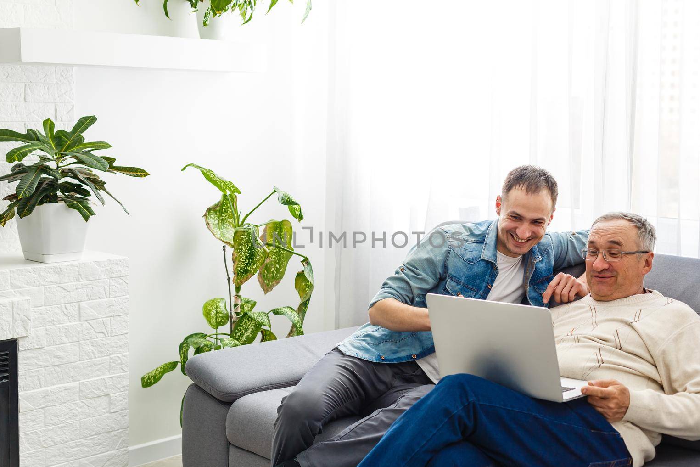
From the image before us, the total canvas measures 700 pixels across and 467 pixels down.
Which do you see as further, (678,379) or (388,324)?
(388,324)

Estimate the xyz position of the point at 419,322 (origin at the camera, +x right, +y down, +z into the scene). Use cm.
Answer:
(20, 26, 212)

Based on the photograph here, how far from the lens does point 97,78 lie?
283 centimetres

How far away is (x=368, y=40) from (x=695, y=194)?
1609mm

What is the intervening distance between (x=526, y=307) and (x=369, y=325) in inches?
35.2

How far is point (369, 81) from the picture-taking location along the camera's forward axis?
10.7 feet

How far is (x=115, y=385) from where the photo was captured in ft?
8.75

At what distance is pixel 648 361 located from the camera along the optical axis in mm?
1847

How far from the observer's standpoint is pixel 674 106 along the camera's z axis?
2.23 meters

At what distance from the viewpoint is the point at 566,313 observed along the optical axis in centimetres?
212

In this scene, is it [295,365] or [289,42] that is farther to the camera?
[289,42]

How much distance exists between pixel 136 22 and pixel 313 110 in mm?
967

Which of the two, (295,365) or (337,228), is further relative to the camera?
(337,228)

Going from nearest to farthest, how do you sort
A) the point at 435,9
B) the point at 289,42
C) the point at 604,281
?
the point at 604,281 < the point at 435,9 < the point at 289,42

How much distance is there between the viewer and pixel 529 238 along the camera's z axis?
2173 mm

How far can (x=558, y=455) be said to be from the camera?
1653 millimetres

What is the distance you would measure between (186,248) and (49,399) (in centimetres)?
90

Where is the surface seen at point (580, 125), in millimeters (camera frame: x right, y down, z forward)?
(801, -375, 2495)

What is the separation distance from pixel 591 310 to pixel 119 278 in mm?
1645

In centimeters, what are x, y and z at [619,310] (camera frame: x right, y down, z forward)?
(74, 21, 197)

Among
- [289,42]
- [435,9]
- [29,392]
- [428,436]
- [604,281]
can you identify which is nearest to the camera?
[428,436]

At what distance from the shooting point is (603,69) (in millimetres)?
2377

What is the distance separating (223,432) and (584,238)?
134 centimetres
